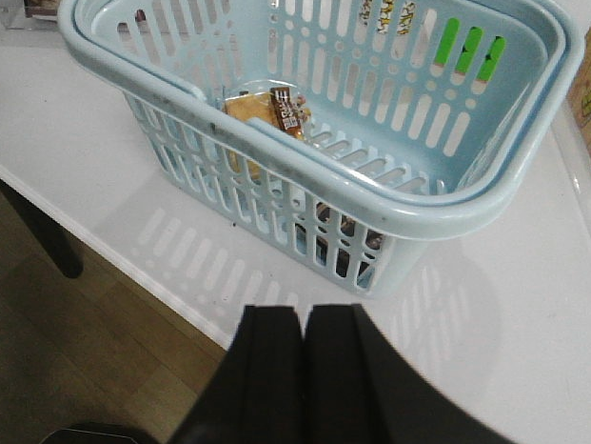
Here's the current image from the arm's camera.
The depth of the point at <186, 295> is 0.40 meters.
The range from the camera to the point at <265, 378> is 0.09 meters.
Of the point at <318, 310> and the point at <130, 23>, the one nearer the lens is the point at <318, 310>.
The point at <286, 96> sits 0.44 meters from the camera.
The depth of the point at <245, 170> is 0.32 meters.
The scene depth at the point at <429, 430> is 0.07 meters.
Going straight from the point at <130, 23> to the point at <186, 295> covers 0.22 meters.
The distance of the point at <265, 378> from the point at <245, 170> is about 0.25 meters.
